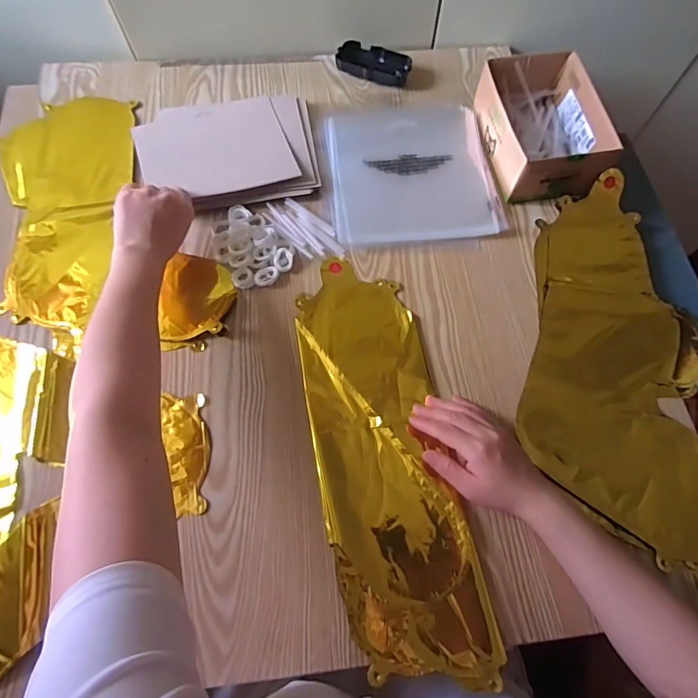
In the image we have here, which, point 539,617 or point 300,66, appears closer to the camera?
point 539,617

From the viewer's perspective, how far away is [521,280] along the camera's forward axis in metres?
0.52

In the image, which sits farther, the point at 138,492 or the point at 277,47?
the point at 277,47

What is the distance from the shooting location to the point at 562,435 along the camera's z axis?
44.7cm

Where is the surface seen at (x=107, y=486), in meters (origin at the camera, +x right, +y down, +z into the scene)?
(-0.159, 0.091, 0.281)

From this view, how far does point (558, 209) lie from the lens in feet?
1.83

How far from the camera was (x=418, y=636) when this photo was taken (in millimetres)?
373

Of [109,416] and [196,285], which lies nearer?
[109,416]

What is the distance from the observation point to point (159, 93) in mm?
638

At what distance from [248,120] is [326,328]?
0.33 metres

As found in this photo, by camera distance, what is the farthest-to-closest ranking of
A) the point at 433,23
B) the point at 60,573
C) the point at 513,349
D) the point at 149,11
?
1. the point at 433,23
2. the point at 149,11
3. the point at 513,349
4. the point at 60,573

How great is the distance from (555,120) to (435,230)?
239 mm

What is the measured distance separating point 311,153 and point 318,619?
0.55m

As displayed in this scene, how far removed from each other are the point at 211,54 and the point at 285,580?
0.73m

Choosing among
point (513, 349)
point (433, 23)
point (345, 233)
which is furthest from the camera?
point (433, 23)

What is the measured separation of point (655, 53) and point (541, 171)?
1.568ft

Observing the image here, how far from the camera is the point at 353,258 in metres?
0.53

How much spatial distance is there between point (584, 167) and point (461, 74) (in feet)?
0.91

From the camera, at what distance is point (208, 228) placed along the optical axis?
54.6 cm

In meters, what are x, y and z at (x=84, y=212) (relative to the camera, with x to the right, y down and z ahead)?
(-0.344, -0.178, 0.561)

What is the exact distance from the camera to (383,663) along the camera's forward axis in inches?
14.59

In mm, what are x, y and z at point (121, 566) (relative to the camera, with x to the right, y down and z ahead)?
(-129, 123, 240)

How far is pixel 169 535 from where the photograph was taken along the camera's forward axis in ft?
0.94
